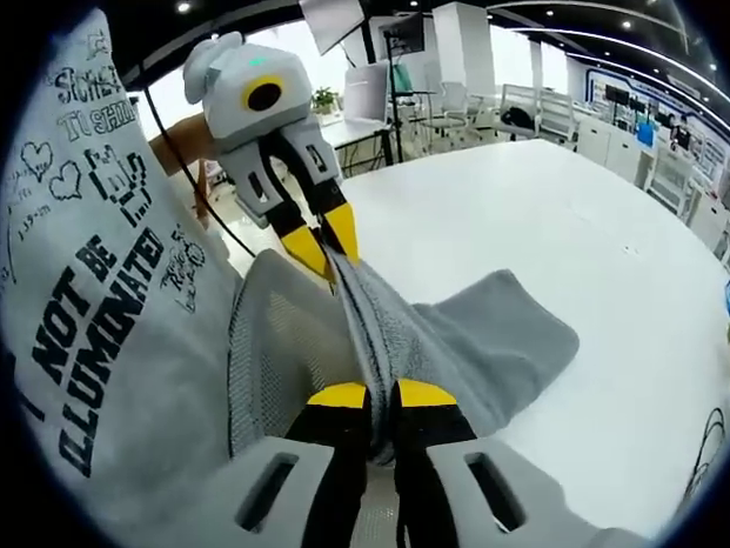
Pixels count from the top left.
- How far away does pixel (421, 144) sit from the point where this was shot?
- Around 310 cm.
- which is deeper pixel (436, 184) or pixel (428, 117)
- My answer is pixel (428, 117).
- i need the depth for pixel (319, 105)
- Around 260 cm.
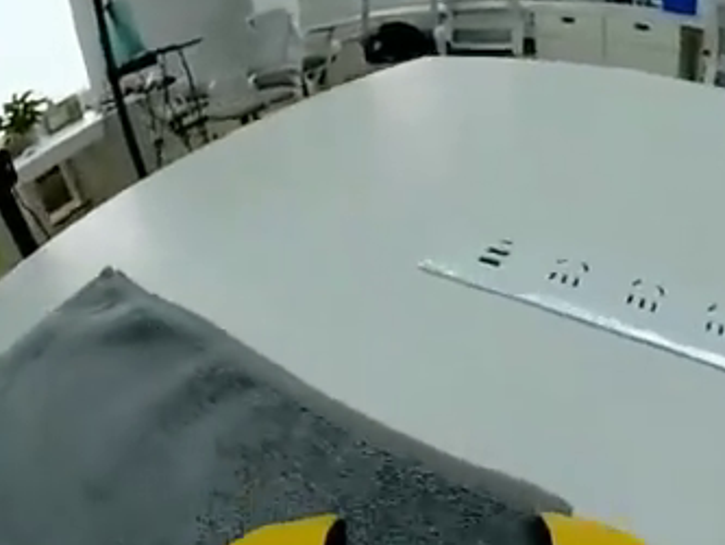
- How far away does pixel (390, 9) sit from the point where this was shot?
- Around 265 cm.
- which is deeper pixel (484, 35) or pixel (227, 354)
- My answer is pixel (484, 35).
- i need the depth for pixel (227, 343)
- Around 24 cm.
